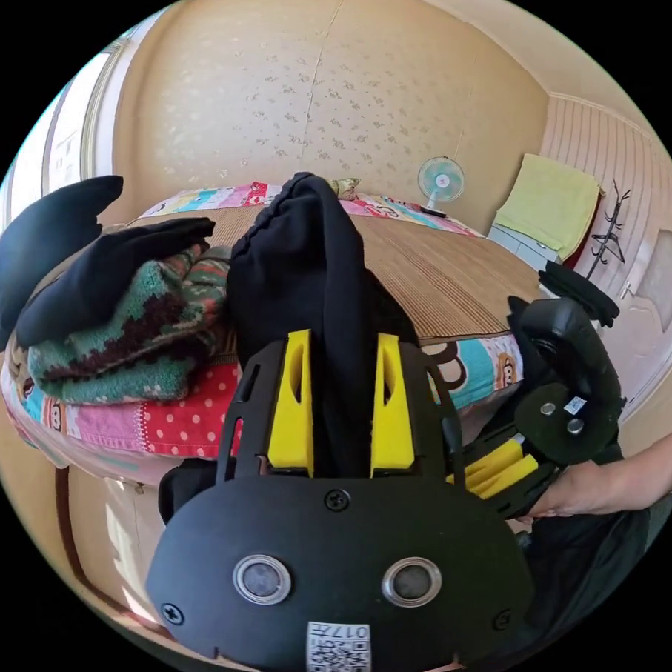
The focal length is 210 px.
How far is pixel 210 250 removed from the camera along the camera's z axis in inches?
17.79

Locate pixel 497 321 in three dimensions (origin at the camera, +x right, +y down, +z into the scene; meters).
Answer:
(0.505, -0.048, 0.535)

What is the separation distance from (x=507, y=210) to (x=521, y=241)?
0.542m

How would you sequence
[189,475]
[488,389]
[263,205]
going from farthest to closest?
[263,205], [488,389], [189,475]

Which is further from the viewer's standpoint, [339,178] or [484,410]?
[339,178]

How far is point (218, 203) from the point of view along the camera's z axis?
1180mm

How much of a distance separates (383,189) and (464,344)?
240.7 centimetres

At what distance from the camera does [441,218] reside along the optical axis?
197.6cm

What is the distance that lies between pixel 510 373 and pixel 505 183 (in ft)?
11.479

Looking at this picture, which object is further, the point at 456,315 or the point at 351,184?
the point at 351,184

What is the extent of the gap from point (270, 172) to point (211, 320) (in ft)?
7.689

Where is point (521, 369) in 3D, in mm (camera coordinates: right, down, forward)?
(505, 91, 428)

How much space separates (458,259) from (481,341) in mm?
712

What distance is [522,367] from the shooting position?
1.414ft

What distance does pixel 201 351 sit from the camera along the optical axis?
0.264 meters

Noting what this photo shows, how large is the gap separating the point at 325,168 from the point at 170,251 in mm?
2259

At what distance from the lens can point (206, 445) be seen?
0.769 ft

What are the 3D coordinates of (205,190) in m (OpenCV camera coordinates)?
(-1.355, -1.485, 1.593)

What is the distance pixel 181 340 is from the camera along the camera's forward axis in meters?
0.234

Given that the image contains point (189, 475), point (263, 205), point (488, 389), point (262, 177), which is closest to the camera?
point (189, 475)

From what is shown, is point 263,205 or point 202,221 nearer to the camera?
point 202,221

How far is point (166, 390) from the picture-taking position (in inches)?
8.47

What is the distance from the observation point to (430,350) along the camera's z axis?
405 millimetres
